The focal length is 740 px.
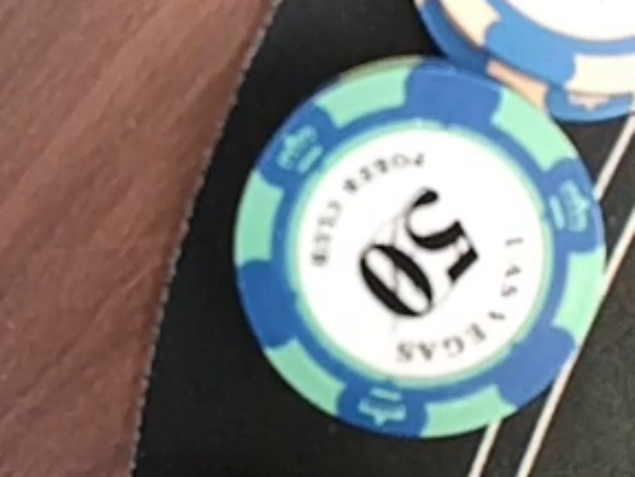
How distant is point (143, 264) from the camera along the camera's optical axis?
0.10 m

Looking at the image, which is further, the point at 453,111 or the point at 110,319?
the point at 110,319

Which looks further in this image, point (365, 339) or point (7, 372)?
point (7, 372)

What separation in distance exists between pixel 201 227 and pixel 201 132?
13 millimetres

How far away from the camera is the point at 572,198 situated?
0.07 m

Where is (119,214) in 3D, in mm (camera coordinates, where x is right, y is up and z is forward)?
(-28, 3, 101)

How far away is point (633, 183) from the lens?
85 millimetres

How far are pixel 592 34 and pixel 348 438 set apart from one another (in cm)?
5.8

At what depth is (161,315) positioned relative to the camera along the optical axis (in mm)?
99

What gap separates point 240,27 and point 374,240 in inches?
1.44

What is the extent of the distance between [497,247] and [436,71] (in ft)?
0.06

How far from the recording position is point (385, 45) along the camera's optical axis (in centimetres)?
8.9

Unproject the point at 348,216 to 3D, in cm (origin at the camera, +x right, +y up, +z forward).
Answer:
(0.3, 0.2, 7.8)

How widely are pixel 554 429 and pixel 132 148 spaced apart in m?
0.07

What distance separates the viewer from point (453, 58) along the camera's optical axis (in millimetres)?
84

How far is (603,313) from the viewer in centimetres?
8.8

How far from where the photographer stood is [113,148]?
3.94 inches

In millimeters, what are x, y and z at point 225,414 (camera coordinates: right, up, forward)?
(-12, -24, 98)

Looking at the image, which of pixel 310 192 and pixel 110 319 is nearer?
pixel 310 192

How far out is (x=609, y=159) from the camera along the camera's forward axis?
0.281 feet

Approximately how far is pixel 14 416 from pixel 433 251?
72mm
